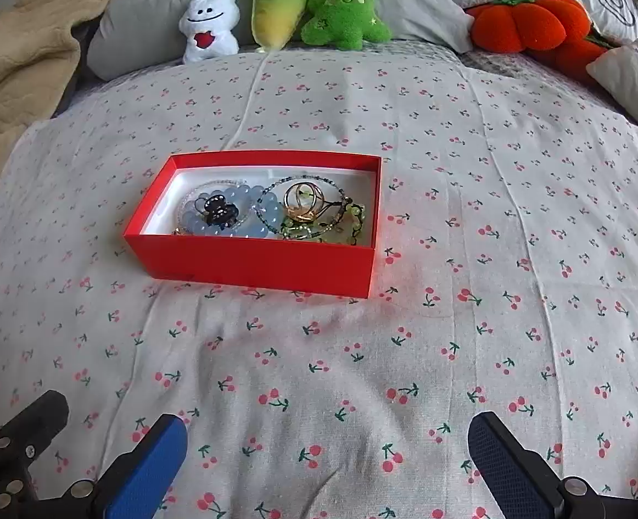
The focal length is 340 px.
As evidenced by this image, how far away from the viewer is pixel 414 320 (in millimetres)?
216

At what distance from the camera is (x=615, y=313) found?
0.672ft

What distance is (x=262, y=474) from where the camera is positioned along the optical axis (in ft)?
0.524

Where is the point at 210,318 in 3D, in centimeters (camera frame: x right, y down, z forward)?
(-7.8, 4.1, 23.2)

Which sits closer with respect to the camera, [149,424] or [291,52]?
[149,424]

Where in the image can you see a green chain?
[320, 228]

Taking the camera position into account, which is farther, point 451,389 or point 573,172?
point 573,172

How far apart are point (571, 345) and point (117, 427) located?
0.328 meters

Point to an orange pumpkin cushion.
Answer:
(529, 26)

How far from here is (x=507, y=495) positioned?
64mm

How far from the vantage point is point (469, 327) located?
0.689 ft

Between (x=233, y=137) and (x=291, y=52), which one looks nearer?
(x=233, y=137)

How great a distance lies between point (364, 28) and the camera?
0.531 metres

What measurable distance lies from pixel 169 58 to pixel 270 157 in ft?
2.077

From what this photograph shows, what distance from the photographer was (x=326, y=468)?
0.160 m

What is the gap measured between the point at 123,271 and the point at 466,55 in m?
0.818

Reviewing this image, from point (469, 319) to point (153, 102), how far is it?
1.645 feet

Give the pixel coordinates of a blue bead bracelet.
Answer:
[240, 223]

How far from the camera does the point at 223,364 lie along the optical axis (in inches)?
8.16

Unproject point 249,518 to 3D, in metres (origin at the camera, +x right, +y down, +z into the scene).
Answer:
(-0.039, 0.137, 0.140)
